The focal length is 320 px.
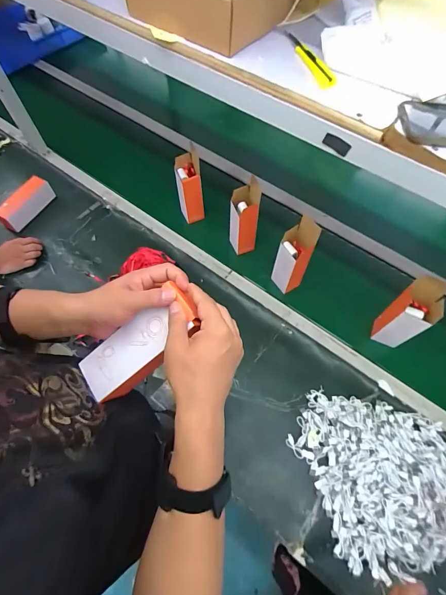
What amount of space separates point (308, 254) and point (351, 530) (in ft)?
1.90

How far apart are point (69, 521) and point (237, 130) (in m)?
1.47

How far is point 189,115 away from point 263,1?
3.521 ft

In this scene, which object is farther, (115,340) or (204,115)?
(204,115)

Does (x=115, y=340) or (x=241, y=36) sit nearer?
(x=115, y=340)

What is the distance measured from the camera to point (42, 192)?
1.00 metres

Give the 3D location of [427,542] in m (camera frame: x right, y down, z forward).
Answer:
(0.397, 0.474, 0.636)

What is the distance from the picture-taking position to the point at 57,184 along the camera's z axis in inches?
41.75

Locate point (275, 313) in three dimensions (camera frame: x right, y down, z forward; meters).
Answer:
(0.144, 0.042, 0.878)

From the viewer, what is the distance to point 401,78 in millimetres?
442

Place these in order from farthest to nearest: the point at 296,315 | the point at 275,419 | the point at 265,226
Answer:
the point at 265,226, the point at 296,315, the point at 275,419

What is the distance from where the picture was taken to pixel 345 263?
1.01 metres

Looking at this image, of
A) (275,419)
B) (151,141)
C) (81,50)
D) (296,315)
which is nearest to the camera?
(275,419)

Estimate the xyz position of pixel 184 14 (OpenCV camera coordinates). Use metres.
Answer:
(-0.059, -0.435, 0.485)

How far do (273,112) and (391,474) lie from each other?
0.72 m

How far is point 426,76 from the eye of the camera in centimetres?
43.1

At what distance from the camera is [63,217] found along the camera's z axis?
3.325ft

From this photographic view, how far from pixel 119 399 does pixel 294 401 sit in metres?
0.47

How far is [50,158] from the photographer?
1.14 meters

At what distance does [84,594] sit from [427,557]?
67.2cm

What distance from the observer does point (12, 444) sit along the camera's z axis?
260 mm

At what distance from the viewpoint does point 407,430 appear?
73.4cm

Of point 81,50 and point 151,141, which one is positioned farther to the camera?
point 81,50
